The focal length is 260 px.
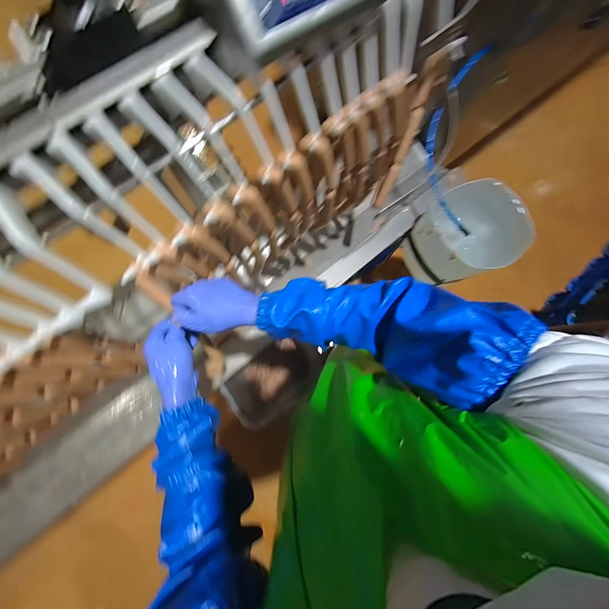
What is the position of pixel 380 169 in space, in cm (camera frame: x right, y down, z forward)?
(18.0, -32.0, 61.9)

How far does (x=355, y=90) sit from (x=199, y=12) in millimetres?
241

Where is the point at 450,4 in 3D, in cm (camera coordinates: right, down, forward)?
(25.4, -52.2, 45.3)

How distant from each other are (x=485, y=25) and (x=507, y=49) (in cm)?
8.1

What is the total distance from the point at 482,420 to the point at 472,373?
3.8cm

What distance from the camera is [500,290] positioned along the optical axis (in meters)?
1.62

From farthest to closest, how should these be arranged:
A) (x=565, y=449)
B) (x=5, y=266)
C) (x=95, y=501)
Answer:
1. (x=95, y=501)
2. (x=5, y=266)
3. (x=565, y=449)

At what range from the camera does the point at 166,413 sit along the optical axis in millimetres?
356

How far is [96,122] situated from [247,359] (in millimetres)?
656

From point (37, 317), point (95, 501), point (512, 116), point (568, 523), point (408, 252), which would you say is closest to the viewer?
point (568, 523)

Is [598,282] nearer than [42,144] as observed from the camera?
No

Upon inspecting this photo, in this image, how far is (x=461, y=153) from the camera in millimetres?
2265

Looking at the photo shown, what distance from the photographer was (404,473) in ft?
0.68

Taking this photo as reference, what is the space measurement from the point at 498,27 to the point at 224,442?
1617 millimetres

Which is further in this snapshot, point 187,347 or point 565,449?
point 187,347

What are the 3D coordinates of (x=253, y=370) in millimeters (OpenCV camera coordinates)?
(-226, 297, 1164)

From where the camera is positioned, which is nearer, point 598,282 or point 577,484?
point 577,484

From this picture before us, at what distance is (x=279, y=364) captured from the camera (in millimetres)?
1117

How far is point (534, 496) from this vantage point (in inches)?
5.97

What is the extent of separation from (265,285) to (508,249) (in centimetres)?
76.3

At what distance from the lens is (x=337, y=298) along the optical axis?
36.7 cm

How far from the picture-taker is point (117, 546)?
4.235 ft

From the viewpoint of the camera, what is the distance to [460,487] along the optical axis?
0.572ft
